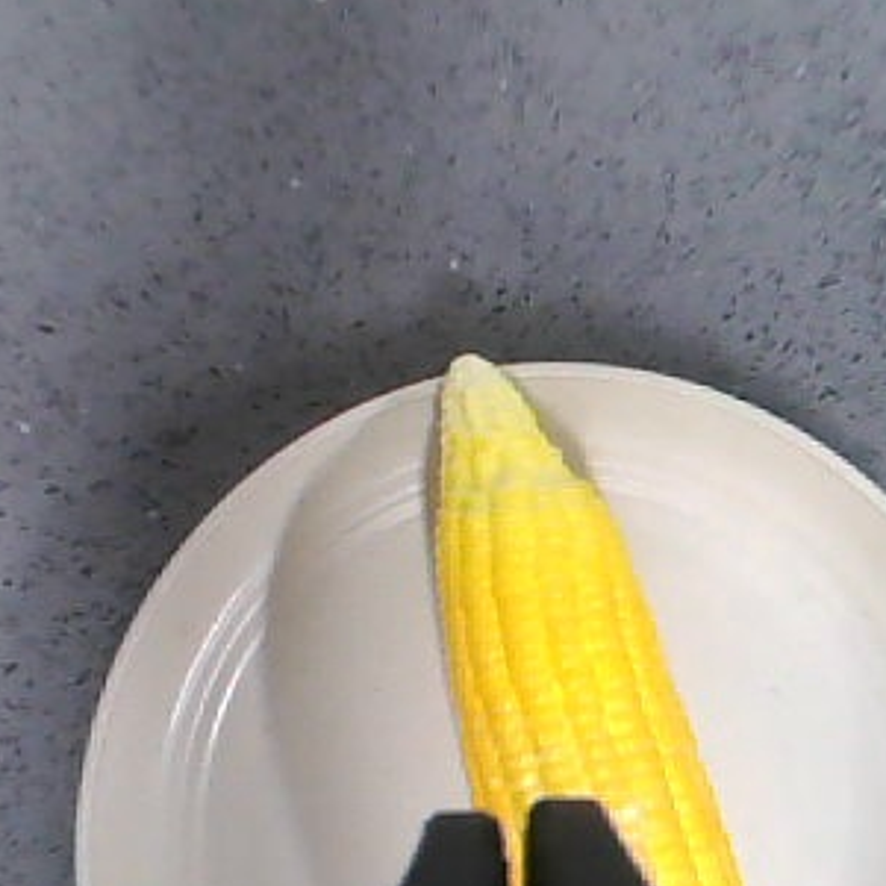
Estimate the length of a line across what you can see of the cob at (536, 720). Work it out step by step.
Real size: about 4.4 cm
Edges: (462, 744), (670, 678)
Apparent size = sqrt((670 - 462)^2 + (744 - 678)^2) = 218 px
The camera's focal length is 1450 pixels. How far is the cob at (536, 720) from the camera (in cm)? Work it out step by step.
Distance = focal length * real size / apparent size = 1450 * 4.4 / 218 = 29.3 cm
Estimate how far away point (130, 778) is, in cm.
30.5
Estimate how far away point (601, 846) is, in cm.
11.1
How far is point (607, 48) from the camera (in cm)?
35.9
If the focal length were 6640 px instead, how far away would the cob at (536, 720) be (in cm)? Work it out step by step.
Distance = focal length * real size / apparent size = 6640 * 4.4 / 218 = 134.0 cm
